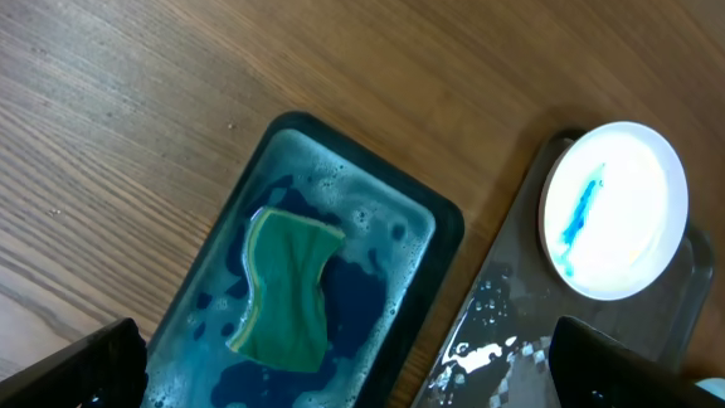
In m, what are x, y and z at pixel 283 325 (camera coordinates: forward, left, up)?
(0.302, 0.058, -0.090)

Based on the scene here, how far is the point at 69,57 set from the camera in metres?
0.285

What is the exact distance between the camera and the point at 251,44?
1.078ft

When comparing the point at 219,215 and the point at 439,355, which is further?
the point at 439,355

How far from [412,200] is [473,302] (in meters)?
0.119

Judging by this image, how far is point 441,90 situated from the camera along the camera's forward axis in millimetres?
388

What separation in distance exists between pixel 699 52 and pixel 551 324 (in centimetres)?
38.7

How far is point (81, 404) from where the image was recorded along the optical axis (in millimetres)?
74

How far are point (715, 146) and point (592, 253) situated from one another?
0.803 ft

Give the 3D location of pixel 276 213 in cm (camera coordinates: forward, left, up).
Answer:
(30.9, 6.6, -0.7)

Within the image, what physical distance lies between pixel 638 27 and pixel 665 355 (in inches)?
15.13

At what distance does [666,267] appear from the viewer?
0.490m

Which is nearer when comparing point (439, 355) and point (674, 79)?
point (439, 355)

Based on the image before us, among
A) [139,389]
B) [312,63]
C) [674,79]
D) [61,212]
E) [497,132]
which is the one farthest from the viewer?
[674,79]

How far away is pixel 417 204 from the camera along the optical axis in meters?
0.378

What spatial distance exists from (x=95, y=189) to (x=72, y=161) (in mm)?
25

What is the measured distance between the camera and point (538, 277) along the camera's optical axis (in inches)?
16.79

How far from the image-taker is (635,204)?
0.450 metres

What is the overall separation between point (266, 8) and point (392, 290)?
0.869 feet

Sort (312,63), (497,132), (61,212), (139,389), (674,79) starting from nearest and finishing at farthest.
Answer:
1. (139,389)
2. (61,212)
3. (312,63)
4. (497,132)
5. (674,79)

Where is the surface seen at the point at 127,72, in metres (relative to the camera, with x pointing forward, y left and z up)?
(0.298, 0.177, 0.099)

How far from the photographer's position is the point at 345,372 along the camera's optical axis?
0.355m

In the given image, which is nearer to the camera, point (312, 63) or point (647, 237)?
point (312, 63)
